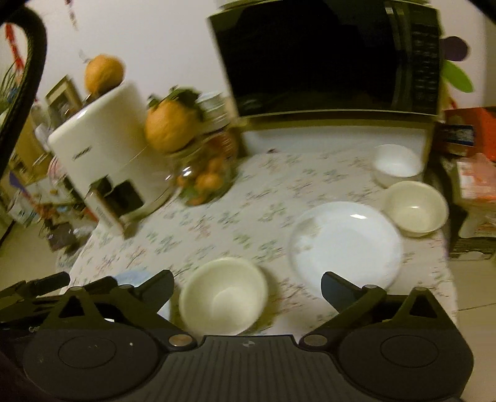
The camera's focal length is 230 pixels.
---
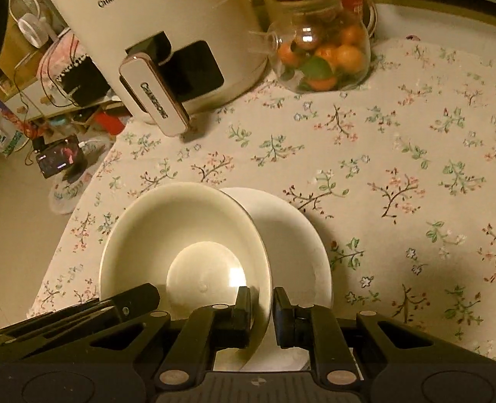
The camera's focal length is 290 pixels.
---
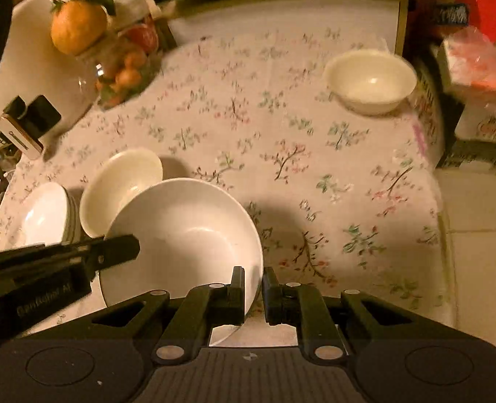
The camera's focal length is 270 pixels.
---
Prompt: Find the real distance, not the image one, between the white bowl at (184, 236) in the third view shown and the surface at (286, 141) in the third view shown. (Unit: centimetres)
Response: 17.3 centimeters.

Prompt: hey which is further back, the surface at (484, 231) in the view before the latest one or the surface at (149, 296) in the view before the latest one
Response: The surface at (484, 231) in the view before the latest one.

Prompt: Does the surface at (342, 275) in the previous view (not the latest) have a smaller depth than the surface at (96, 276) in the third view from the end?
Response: Yes.

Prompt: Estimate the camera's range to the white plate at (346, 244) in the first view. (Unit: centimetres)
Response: 33.0 centimeters.

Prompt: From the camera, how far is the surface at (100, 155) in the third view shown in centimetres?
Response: 37.2 centimeters.

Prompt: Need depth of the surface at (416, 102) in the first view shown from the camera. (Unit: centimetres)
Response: 31.8 centimeters.

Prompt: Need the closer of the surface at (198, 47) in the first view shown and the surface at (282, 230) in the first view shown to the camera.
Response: The surface at (282, 230) in the first view shown.

